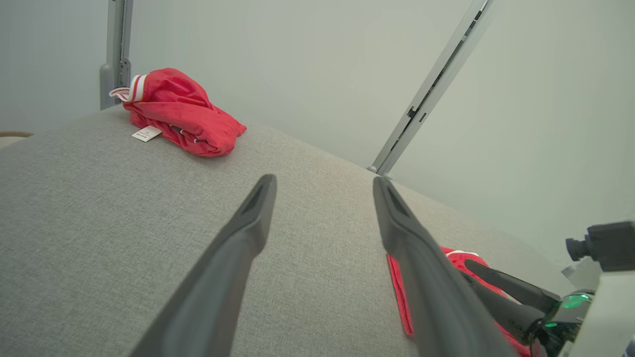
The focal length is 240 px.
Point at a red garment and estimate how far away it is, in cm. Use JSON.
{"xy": [166, 102], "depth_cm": 33.4}
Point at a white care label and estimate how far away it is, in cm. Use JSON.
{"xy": [149, 132], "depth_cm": 34.7}
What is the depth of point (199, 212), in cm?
27.4
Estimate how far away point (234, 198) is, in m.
0.310
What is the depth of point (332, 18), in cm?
72.2
